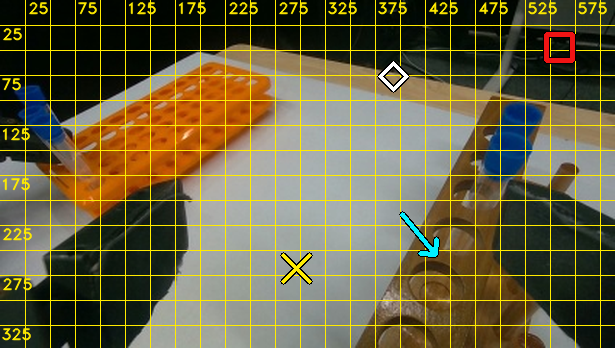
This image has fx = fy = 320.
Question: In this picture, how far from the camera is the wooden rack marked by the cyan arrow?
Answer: about 5.7 inches

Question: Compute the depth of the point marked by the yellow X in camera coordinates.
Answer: about 9.7 inches

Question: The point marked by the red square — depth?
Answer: about 64.2 inches

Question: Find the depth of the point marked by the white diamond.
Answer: about 19.1 inches

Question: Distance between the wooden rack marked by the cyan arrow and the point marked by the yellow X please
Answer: about 5.0 inches

